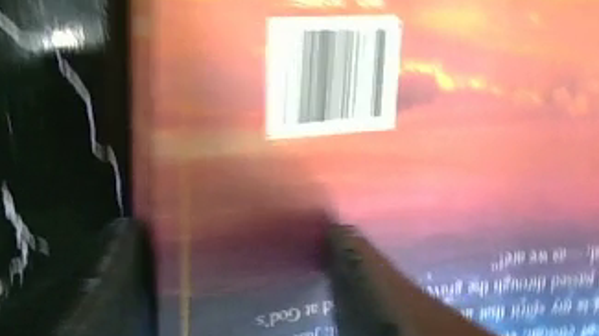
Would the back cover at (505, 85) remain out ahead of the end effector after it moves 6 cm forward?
No
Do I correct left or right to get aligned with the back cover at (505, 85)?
right
